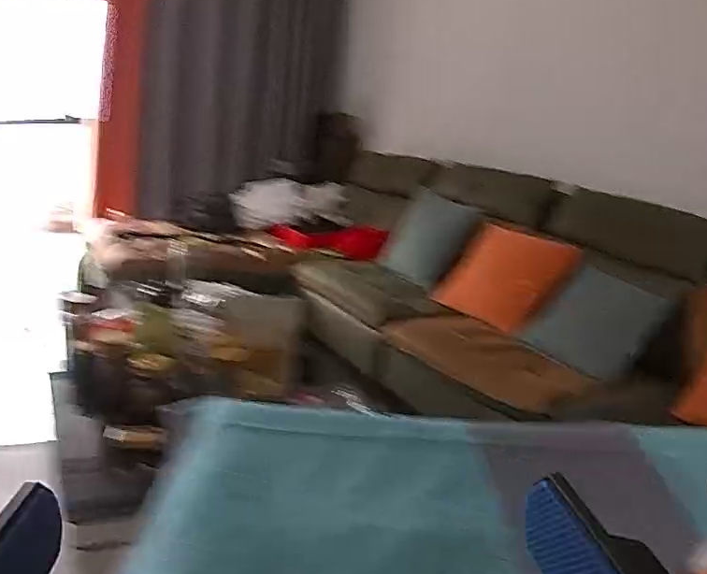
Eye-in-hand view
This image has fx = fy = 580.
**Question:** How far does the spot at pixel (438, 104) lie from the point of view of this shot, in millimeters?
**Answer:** 3129 millimeters or so.

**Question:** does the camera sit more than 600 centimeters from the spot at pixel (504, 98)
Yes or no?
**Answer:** No.

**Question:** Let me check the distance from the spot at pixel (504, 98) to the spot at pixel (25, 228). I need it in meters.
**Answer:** About 3.202 meters.

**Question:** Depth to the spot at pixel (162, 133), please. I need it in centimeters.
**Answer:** Close to 351.3 centimeters.

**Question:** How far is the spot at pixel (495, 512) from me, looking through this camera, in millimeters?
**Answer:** It's about 383 millimeters away.

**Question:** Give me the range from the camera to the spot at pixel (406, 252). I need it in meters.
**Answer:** It's roughly 2.495 meters from the lens.

